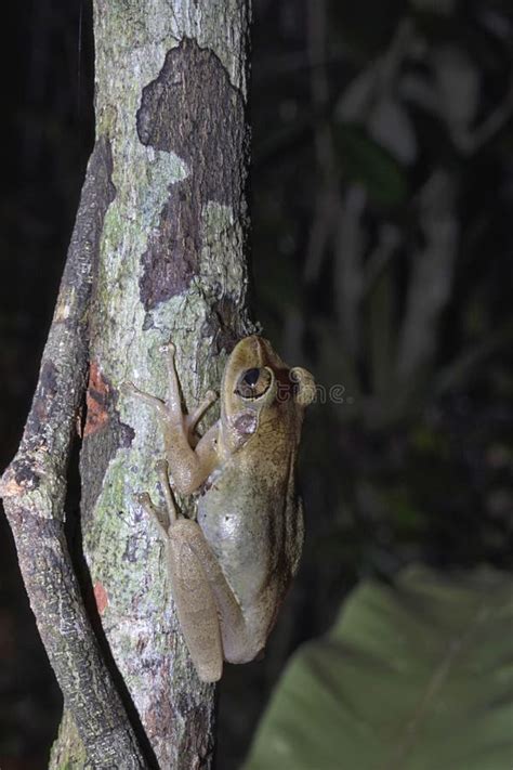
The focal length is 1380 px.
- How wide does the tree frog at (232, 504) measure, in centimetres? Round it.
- I'd say 3 centimetres.
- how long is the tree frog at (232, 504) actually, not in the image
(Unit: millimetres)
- Maybe 70 millimetres.
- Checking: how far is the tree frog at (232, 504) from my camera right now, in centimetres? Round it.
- 29 centimetres or so.
